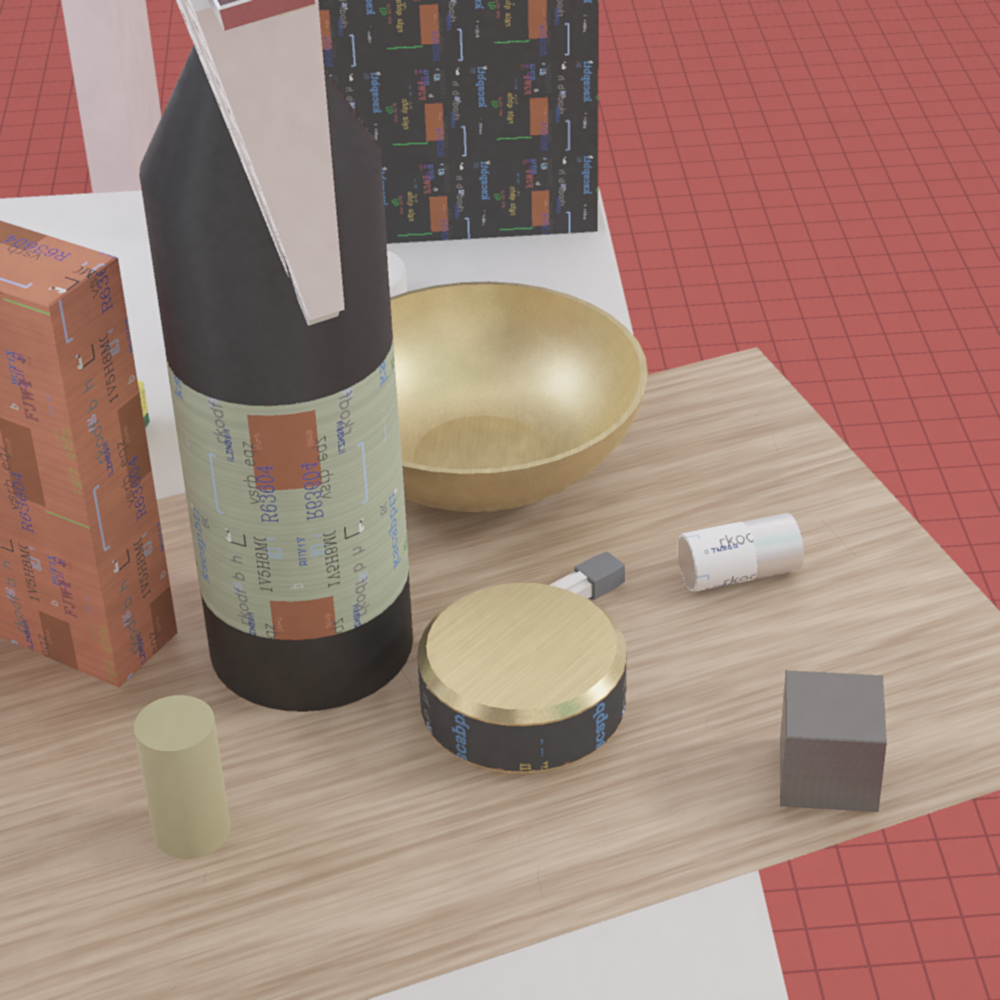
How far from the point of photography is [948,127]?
2804 mm

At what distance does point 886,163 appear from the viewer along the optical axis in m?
2.730

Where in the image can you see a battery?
[740, 552]

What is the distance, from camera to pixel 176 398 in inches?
31.54

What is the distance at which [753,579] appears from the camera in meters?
0.924

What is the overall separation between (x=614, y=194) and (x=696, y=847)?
76.89 inches

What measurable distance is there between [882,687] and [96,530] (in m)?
0.316

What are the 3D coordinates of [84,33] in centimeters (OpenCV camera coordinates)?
(-46.5, -52.2, 234.2)

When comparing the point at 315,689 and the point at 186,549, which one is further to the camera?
the point at 186,549

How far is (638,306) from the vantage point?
97.32 inches

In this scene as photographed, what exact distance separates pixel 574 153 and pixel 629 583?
1.016 feet

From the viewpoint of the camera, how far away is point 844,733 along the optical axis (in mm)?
797

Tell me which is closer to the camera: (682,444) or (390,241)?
(682,444)

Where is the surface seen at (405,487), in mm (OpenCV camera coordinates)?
(-42, -6, 931)

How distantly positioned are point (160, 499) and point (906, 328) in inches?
62.11

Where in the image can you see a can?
[522,677]

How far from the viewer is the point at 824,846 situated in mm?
803

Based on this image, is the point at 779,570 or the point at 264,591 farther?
the point at 779,570

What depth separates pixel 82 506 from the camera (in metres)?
0.825
